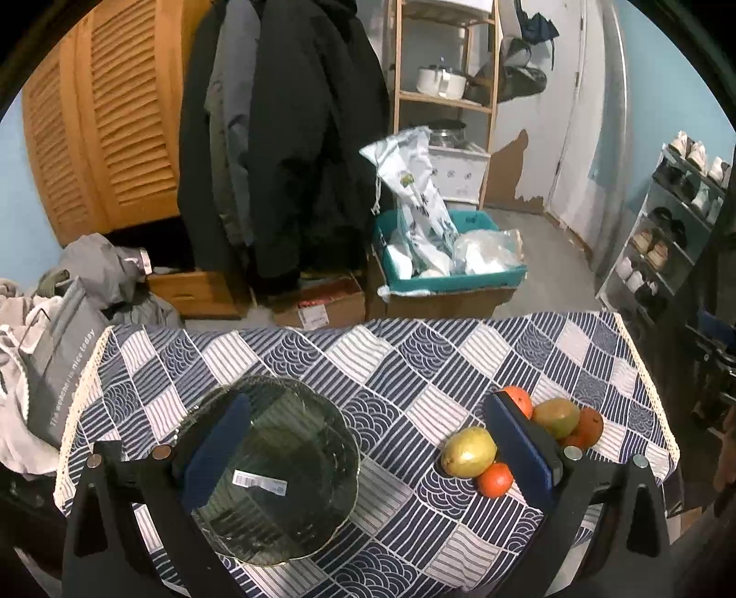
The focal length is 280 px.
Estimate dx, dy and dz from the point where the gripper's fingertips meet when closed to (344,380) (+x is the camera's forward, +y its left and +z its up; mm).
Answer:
(263, 30, -65)

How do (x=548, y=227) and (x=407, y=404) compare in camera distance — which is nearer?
(x=407, y=404)

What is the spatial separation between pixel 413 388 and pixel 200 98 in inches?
26.82

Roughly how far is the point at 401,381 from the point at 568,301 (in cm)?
115.6

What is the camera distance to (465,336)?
0.431 meters

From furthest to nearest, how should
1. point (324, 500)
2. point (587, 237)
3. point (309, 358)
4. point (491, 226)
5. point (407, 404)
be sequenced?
1. point (587, 237)
2. point (491, 226)
3. point (309, 358)
4. point (407, 404)
5. point (324, 500)

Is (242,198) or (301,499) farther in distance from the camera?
(242,198)

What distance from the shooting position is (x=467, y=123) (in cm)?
86.2

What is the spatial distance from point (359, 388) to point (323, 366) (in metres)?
0.062

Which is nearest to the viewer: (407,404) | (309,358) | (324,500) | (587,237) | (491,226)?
(324,500)

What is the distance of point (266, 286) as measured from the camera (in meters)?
0.854

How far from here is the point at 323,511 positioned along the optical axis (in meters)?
0.271

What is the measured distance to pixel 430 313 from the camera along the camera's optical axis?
65.9 cm

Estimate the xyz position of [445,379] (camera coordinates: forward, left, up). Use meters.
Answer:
(0.400, -0.117, -0.103)

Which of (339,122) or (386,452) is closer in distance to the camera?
(386,452)

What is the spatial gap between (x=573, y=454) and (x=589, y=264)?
1805mm

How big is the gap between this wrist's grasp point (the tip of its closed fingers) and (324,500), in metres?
0.251

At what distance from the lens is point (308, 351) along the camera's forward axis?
41.0 centimetres

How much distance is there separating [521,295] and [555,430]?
94.0 cm

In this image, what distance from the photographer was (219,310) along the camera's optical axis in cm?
87.3

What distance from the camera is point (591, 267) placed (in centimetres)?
125.9

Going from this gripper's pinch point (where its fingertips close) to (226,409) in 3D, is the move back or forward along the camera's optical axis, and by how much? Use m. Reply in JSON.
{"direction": "back", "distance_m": 0.042}

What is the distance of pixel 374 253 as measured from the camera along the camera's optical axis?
68.6cm

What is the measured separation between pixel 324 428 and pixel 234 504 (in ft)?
0.535

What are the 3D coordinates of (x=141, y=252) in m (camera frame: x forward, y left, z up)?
(0.738, 0.782, 0.202)

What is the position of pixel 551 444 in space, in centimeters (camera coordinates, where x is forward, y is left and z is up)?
(6.8, -5.9, -4.2)

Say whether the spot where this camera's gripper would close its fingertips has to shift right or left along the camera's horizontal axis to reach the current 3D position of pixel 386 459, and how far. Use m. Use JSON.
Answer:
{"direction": "right", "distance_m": 0.025}
